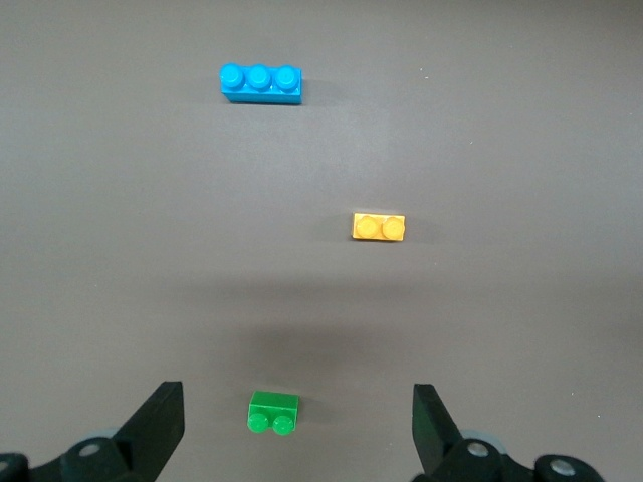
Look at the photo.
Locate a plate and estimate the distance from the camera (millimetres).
No plate visible
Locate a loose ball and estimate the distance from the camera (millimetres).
Not in the image
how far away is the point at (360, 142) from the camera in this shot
Around 503 millimeters
